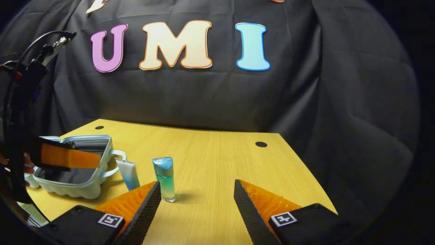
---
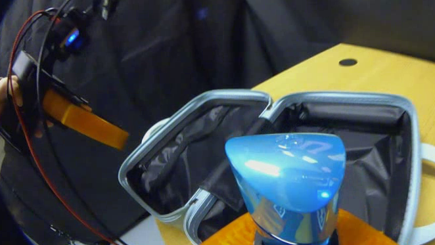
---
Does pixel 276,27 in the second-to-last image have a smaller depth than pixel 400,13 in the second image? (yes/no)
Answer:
No
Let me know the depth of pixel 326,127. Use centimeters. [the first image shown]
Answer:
About 62.7 cm
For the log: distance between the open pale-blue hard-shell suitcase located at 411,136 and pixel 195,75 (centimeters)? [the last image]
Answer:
About 79.9 cm
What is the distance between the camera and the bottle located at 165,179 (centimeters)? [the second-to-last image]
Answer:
About 25.8 cm
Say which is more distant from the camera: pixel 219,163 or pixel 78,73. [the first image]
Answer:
Pixel 78,73
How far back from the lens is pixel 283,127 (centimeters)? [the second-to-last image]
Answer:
About 76.4 cm
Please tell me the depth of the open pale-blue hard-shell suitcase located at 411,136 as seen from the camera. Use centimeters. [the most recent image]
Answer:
About 16.7 cm
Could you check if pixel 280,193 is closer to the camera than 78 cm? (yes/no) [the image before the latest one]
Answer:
Yes
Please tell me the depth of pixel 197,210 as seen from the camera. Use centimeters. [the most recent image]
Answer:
About 22.9 cm
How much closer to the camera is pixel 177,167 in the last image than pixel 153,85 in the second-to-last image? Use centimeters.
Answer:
27.3 cm
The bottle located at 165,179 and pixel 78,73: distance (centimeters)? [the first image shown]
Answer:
About 95.1 cm
